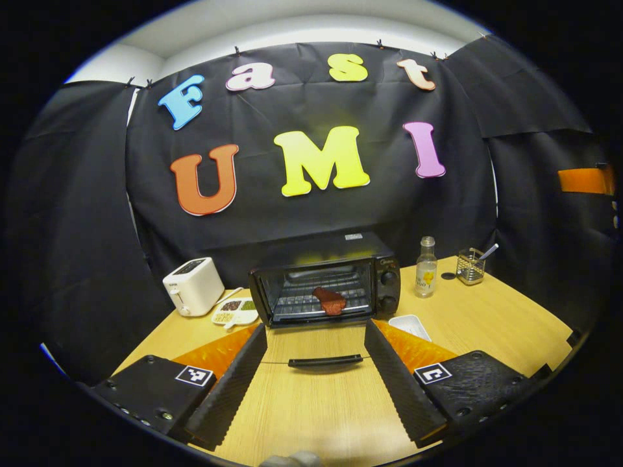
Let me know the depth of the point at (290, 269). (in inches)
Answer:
~16.6 inches
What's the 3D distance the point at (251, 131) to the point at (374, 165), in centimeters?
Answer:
~50.5 centimeters
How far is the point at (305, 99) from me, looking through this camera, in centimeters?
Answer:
~68.9 centimeters
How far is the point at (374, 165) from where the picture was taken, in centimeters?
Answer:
~74.3 centimeters
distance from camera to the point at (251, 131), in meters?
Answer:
~0.698 meters
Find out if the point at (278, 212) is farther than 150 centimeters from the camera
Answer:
no
